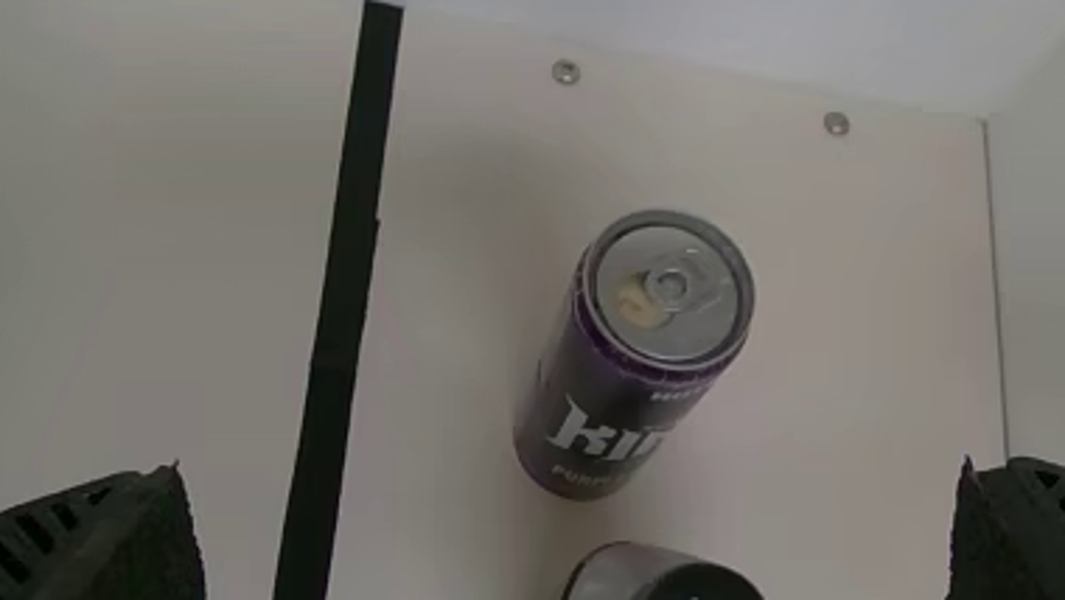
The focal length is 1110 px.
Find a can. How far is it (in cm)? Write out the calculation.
Location: (631, 354)
Edges: (557, 329), (709, 388)
Size in the image = sqrt((709 - 557)^2 + (388 - 329)^2) = 163 px
Actual size: about 5.2 cm
Depth = focal length * actual size / size in the image = 1110 * 5.2 / 163 = 35.4 cm
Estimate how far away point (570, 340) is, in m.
0.353
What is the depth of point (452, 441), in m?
0.462
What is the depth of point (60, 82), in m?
0.469
